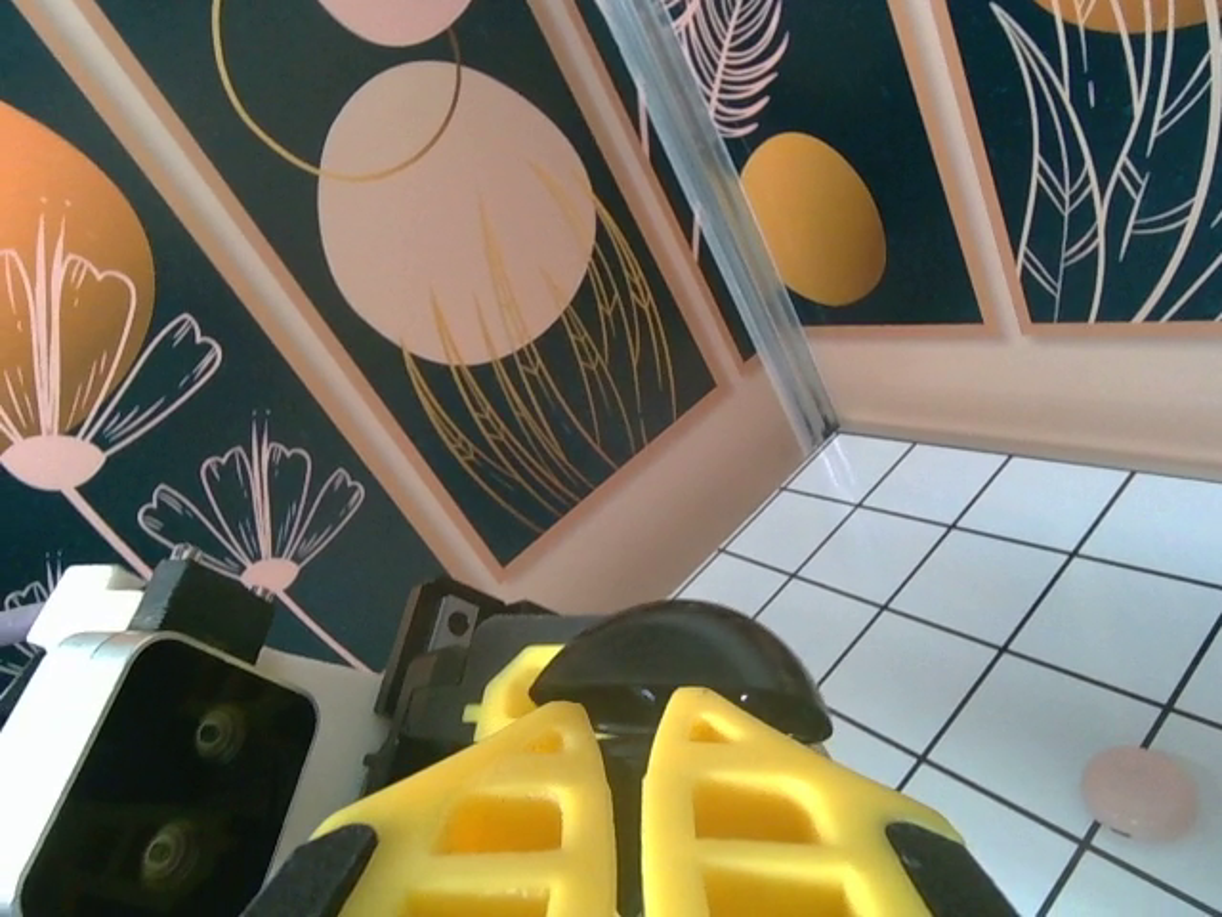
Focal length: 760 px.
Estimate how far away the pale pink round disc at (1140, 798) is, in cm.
39.7
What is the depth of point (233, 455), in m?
0.59
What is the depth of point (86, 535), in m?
0.55
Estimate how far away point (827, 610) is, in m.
0.63
